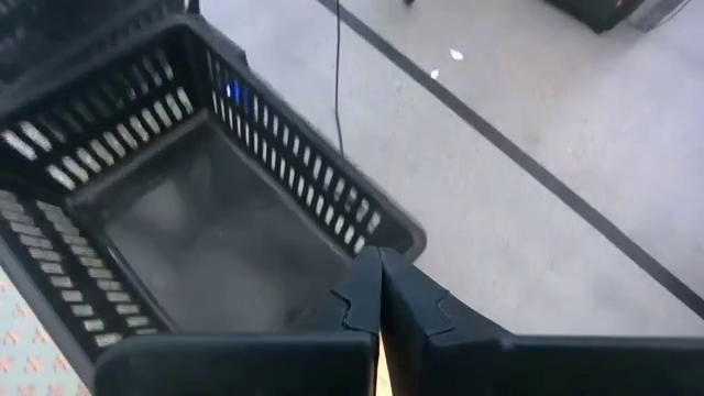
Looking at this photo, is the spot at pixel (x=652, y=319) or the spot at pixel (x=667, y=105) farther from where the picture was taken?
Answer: the spot at pixel (x=667, y=105)
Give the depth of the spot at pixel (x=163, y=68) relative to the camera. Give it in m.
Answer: approximately 0.17 meters
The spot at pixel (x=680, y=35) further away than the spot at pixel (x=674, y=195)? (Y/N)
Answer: Y
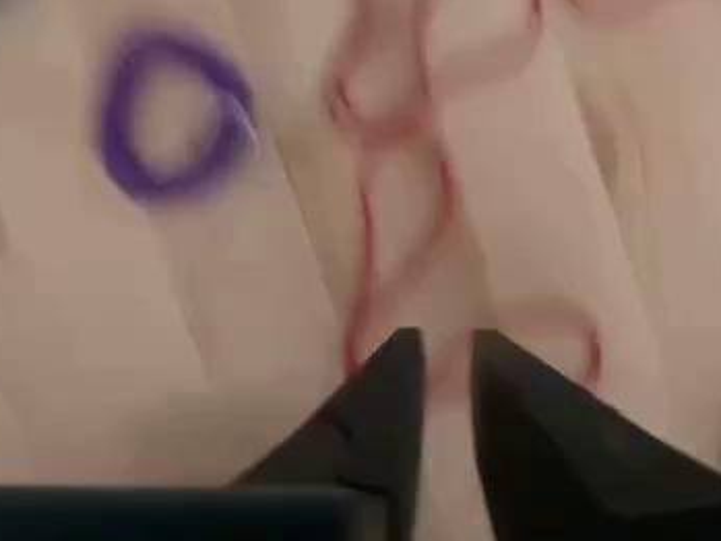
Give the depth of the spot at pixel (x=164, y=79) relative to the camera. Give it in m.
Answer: approximately 0.21 meters
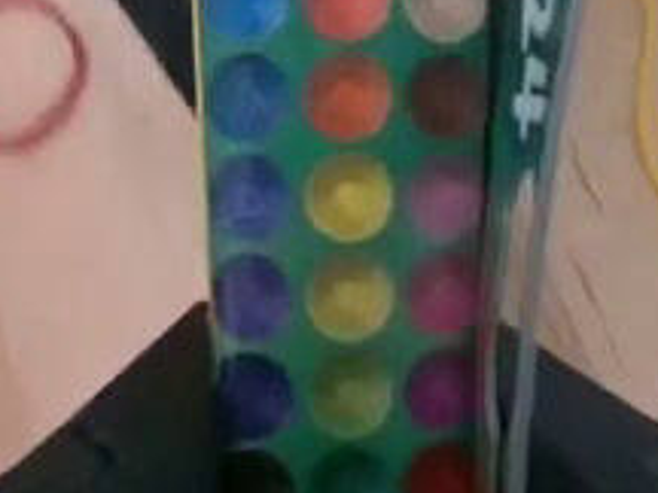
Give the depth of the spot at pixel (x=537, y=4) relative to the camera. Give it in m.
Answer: approximately 0.07 meters
